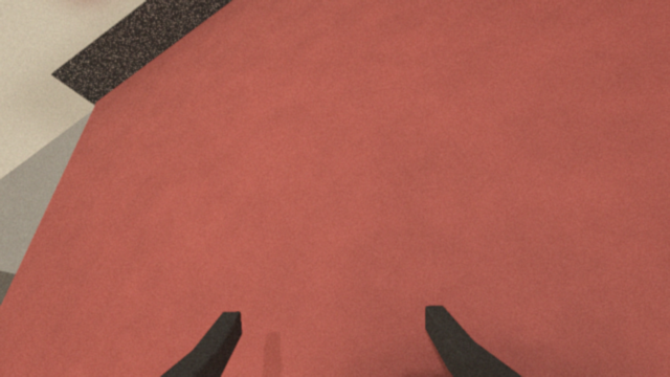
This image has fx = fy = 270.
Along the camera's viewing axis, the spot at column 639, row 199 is 148 millimeters out.
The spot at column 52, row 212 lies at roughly 497 millimeters from the camera.
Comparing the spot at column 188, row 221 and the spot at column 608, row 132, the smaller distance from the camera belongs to the spot at column 608, row 132.
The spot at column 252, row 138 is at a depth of 345 millimeters.
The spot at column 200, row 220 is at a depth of 301 millimeters.
